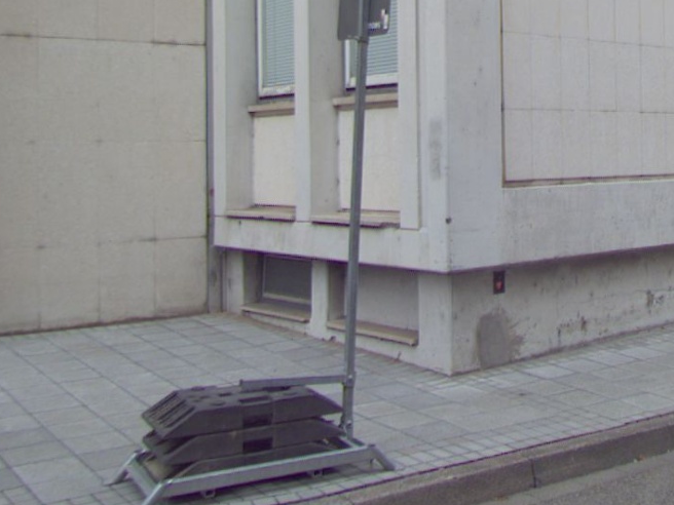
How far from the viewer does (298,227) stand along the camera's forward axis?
25.9 feet

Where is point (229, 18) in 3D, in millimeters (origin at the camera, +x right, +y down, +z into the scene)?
(-892, -1911, 8722)

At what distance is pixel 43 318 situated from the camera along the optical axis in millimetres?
8492

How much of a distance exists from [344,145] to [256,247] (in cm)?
139

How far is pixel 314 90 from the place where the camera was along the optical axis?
25.3 ft

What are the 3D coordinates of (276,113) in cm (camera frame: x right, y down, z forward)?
(-48, -112, 858)

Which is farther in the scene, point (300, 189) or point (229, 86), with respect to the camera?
point (229, 86)

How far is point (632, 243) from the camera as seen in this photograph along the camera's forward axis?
293 inches

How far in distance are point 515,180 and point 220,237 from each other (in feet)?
10.1

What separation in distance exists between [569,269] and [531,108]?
1229mm

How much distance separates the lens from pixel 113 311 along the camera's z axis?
8734 mm

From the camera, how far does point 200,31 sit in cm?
890

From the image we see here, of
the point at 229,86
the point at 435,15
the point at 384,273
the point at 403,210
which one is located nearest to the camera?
the point at 435,15

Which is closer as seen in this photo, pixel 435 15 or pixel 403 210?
pixel 435 15

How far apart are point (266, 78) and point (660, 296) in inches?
147

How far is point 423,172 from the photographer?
6.69 meters

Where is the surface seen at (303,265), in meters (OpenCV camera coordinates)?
(-0.24, 0.09, 8.49)

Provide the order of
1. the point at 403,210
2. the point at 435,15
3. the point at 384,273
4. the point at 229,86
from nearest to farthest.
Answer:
1. the point at 435,15
2. the point at 403,210
3. the point at 384,273
4. the point at 229,86

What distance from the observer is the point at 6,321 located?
27.5 ft

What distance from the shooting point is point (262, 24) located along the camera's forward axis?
874cm

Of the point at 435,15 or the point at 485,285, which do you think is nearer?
the point at 435,15

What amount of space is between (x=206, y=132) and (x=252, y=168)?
51 cm

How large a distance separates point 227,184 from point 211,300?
3.27 ft
